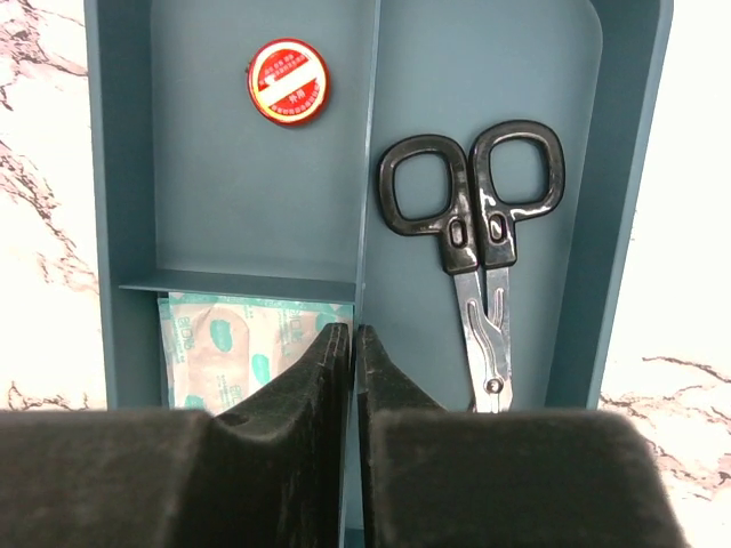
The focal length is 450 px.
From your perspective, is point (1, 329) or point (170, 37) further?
point (1, 329)

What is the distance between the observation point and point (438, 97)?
0.148 metres

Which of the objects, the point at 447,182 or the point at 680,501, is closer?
the point at 447,182

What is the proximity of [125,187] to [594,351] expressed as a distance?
0.161 metres

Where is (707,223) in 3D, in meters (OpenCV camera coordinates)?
(0.120, -0.019, 0.156)

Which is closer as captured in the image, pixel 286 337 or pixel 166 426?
pixel 166 426

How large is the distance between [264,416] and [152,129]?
4.75 inches

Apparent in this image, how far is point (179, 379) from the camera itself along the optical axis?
6.57 inches

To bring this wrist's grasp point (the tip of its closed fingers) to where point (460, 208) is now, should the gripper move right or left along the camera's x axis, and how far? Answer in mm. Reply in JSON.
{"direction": "right", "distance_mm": 37}

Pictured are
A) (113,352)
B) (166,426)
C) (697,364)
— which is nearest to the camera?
(166,426)

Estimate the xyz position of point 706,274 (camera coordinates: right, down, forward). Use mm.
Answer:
(122, -1, 160)

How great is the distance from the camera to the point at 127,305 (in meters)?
0.148

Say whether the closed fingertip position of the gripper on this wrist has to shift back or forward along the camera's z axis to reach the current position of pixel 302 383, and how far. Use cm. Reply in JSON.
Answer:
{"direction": "back", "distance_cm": 5.6}

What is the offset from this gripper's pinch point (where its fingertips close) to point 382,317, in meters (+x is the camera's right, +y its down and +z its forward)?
(0.011, -0.005, 0.016)

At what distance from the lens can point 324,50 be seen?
14.6 cm

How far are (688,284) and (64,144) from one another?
22.7 cm

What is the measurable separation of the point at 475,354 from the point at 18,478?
0.496 ft

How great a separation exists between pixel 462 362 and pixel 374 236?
0.058 meters

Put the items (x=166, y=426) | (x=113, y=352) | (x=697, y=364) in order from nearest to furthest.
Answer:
(x=166, y=426), (x=113, y=352), (x=697, y=364)

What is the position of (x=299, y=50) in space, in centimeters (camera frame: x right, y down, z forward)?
(-2.2, -7.1, 13.9)

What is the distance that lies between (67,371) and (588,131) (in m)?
0.209

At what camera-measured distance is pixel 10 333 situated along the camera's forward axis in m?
0.168

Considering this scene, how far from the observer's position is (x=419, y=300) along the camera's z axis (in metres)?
0.163

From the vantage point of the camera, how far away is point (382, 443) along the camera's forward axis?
3.2 cm

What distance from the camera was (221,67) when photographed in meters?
0.147

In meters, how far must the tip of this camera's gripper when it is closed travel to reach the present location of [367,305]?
0.018

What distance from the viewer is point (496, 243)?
6.01 inches
